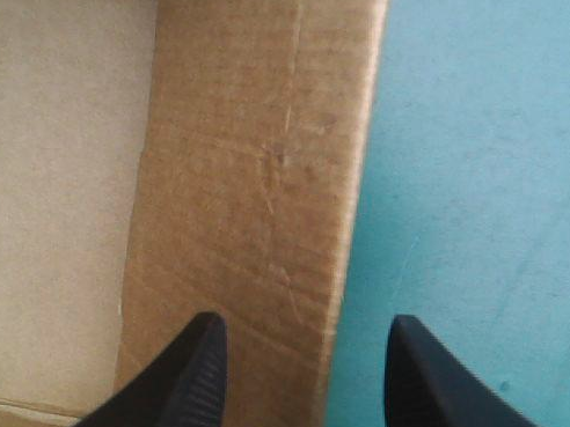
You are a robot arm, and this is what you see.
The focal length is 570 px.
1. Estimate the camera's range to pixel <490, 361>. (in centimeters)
Depth: 22.5 cm.
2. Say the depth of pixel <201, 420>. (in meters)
Close to 0.098 m.
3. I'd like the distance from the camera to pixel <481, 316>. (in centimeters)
The depth is 22.3 cm.
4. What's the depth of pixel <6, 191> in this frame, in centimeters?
The depth is 22.8 cm.
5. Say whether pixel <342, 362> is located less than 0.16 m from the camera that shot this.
no
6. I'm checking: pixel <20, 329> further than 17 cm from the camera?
yes
